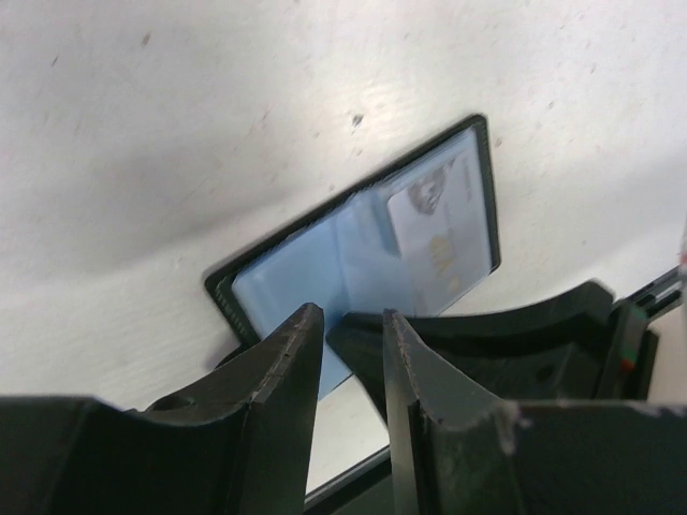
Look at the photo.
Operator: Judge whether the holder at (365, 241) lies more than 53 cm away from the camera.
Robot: nope
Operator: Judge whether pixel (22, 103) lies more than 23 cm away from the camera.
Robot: nope
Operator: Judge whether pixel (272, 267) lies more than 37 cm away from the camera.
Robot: nope
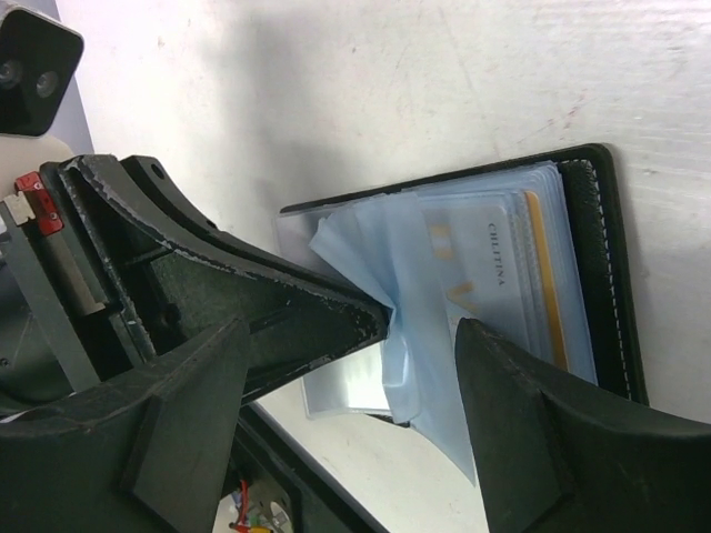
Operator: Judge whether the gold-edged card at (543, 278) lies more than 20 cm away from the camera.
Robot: nope
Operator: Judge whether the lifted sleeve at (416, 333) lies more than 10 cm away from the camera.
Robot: yep
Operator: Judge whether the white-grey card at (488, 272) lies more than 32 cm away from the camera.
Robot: nope
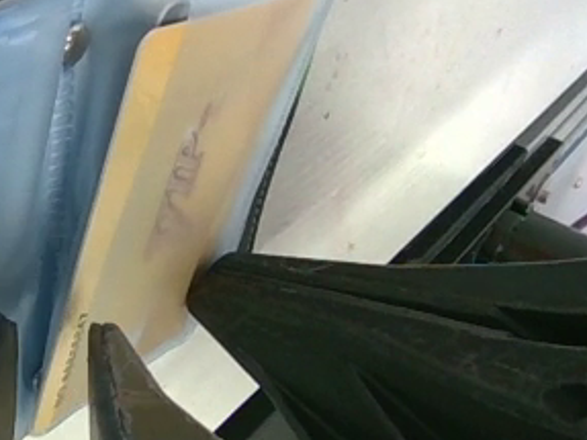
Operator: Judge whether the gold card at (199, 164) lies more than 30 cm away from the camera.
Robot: nope
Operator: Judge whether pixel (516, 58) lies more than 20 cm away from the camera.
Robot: yep
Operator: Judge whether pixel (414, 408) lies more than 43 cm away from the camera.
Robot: nope
